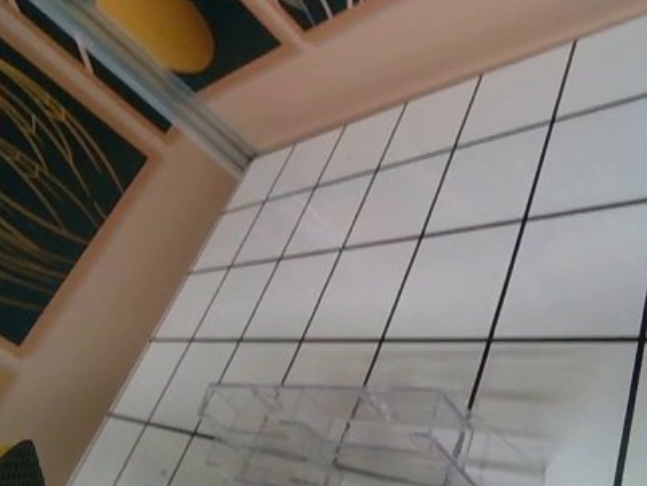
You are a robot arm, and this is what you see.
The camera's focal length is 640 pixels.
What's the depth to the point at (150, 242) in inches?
34.9 in
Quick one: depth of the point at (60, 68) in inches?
33.0 in
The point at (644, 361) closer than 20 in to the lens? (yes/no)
yes
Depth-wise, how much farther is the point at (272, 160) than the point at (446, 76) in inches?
7.7 in
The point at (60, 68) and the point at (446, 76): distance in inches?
20.0 in
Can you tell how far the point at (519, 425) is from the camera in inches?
14.4 in
